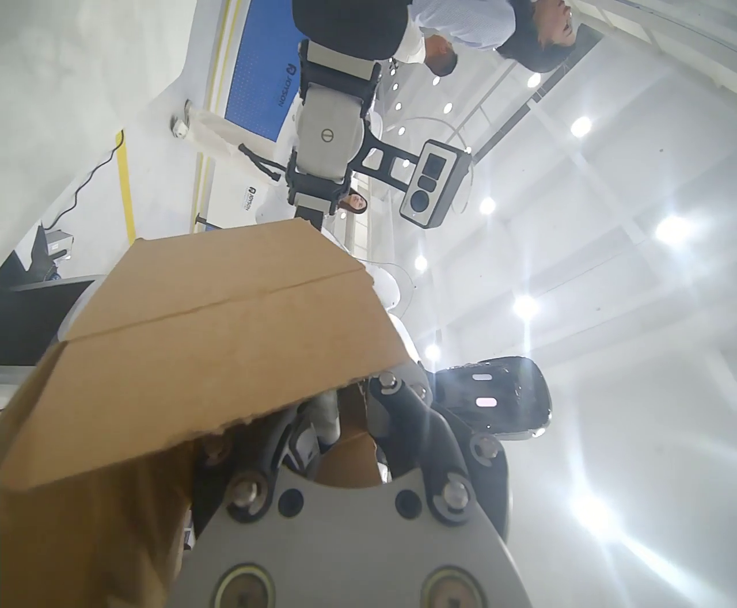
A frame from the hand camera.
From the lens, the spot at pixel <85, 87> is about 0.28 meters away.
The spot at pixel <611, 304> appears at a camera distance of 3.21 meters.
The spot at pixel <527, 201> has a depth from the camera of 4.04 meters.
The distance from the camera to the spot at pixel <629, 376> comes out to 2.87 meters.
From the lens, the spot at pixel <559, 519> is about 3.02 meters away.
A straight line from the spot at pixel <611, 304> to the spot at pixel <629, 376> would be 0.88 meters long.
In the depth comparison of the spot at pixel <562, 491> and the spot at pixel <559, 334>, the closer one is the spot at pixel <562, 491>.
